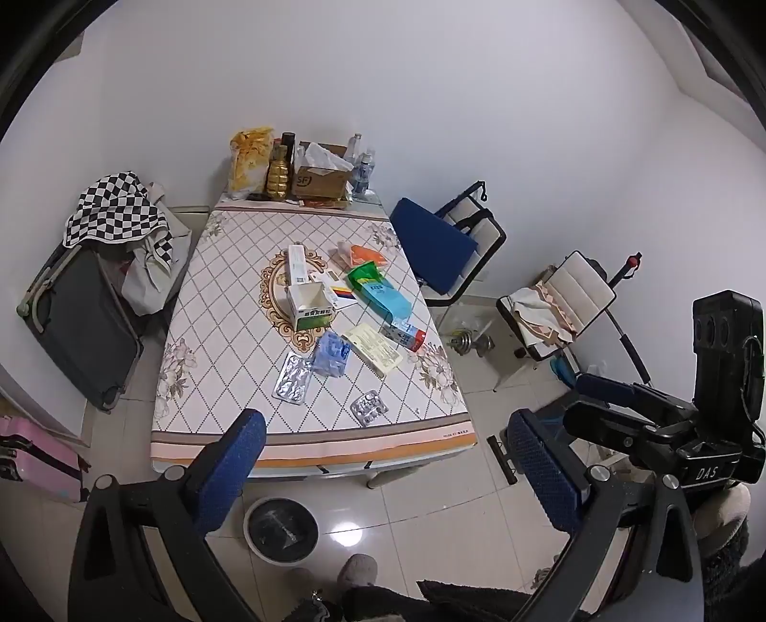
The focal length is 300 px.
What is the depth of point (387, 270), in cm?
81.6
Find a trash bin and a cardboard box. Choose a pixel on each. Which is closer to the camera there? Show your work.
Trash bin: pixel (280, 530), depth ≈ 73.4 cm
Cardboard box: pixel (312, 309), depth ≈ 57.5 cm
Depths: 57.5 < 73.4
Answer: cardboard box
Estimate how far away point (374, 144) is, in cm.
98.0
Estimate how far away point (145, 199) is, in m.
0.80
